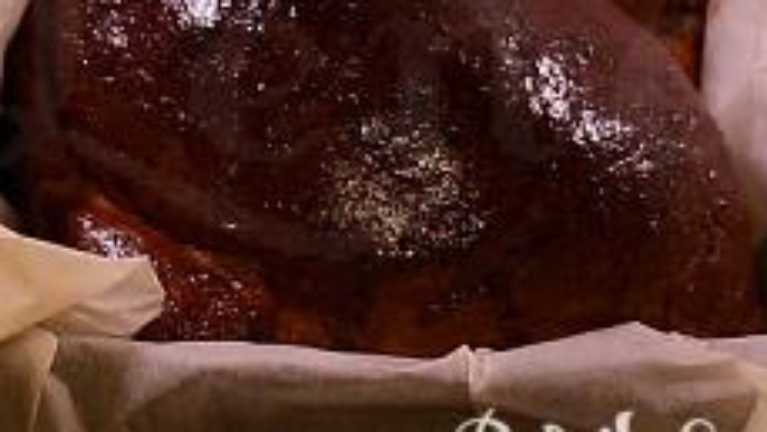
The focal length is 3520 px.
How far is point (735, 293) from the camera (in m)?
0.541
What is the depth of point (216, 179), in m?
0.533
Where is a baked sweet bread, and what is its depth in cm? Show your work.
Position in the image: (360, 115)
Endpoints: (38, 1), (748, 256)
Apparent size = sqrt((748 - 38)^2 + (256 - 1)^2) = 754 px
Real size ≈ 11.5 cm
Distance from the camera = focal length * real size / apparent size = 3520 * 11.5 / 754 = 53.7 cm
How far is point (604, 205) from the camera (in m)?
0.529
